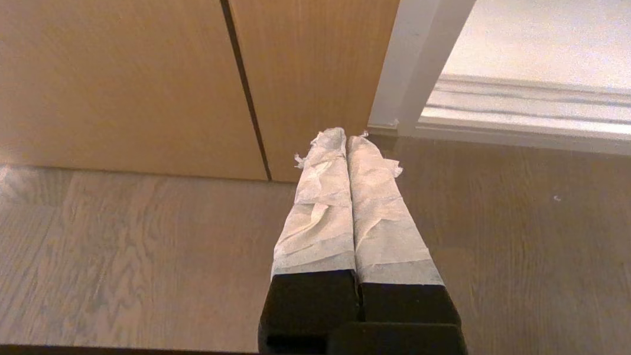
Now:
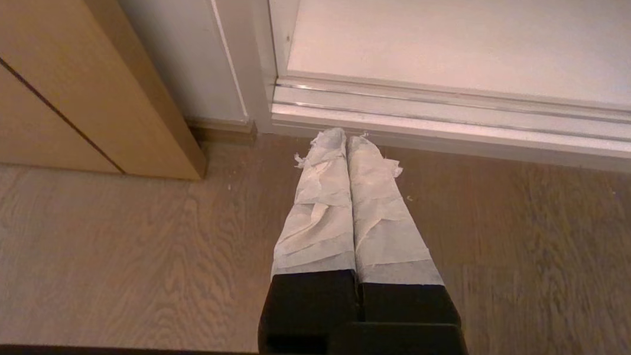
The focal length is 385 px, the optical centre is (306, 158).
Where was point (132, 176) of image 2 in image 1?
[275, 183]
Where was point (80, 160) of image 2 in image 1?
[233, 168]
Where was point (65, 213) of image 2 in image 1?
[213, 223]
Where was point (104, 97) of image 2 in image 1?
[325, 106]
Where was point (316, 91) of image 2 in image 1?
[465, 93]
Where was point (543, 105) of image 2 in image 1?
out of view
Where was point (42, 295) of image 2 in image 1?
[206, 307]
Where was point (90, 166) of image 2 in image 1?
[239, 174]
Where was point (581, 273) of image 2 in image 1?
out of view
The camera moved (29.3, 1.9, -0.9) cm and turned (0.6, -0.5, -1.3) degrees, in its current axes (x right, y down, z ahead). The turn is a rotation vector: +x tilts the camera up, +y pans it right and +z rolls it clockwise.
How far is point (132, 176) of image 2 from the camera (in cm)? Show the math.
Same point in image 1: (275, 183)
Lens distortion: small
Without the rotation = (275, 183) rotated by (-0.6, 0.5, 1.3) degrees = (278, 186)
Disparity in x = 278 - 132 = 146 px
Pixels from centre = 278 - 306 = -28 px
Depth = (focal length * move right - pixels from centre * move ahead) / disparity = (385 * 29.3 - (-28) * (-0.9)) / 146 = (11280.5 - 25.2) / 146 = 11255.3 / 146 = 77.1 cm
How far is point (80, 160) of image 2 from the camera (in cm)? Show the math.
Same point in image 1: (233, 168)
Lens distortion: small
Without the rotation = (233, 168) rotated by (-0.6, 0.5, 1.3) degrees = (236, 170)
Disparity in x = 236 - 80 = 156 px
Pixels from centre = 236 - 306 = -70 px
Depth = (focal length * move right - pixels from centre * move ahead) / disparity = (385 * 29.3 - (-70) * (-0.9)) / 156 = (11280.5 - 63) / 156 = 11217.5 / 156 = 71.9 cm
